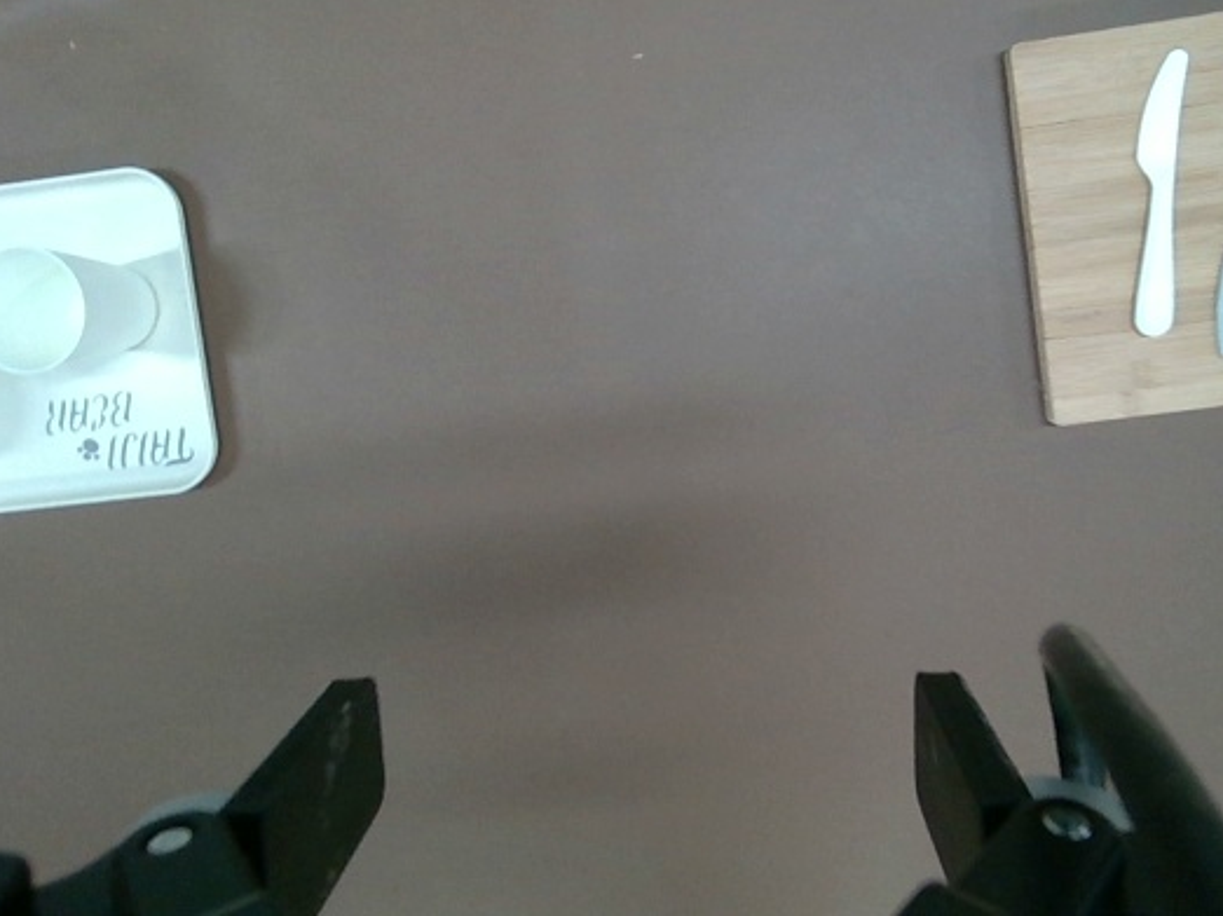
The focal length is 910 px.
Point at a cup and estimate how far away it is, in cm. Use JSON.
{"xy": [22, 310], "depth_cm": 55.7}
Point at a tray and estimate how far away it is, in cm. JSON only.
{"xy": [92, 460], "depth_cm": 62.3}
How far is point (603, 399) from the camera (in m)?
0.599
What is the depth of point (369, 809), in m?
0.145
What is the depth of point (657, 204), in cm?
58.7
